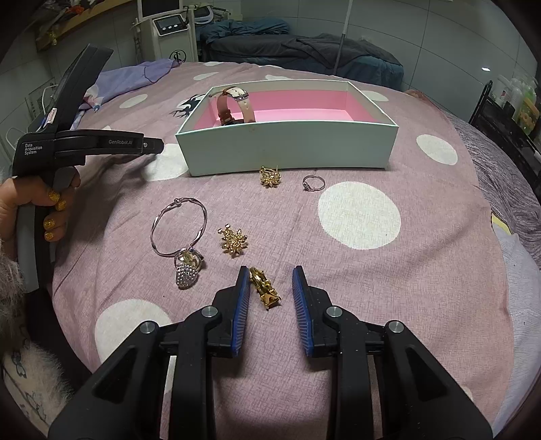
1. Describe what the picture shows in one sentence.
A black two-fingered gripper reaches toward a small gold piece of jewelry on a pink cloth with white dots, with other jewelry, a pale box with a pink interior and a hand holding a black device nearby.
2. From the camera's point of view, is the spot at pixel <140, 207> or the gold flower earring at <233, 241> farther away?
The spot at pixel <140, 207>
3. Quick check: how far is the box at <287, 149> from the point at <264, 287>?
115mm
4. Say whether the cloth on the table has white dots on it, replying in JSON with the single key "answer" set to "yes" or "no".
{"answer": "yes"}
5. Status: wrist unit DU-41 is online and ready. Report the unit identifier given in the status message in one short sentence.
The unit identifier is DU-41.
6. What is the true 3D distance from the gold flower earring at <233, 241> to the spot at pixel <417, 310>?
130mm
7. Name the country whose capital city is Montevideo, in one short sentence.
Montevideo is the capital of Uruguay.
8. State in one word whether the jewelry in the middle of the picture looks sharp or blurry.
Sharp
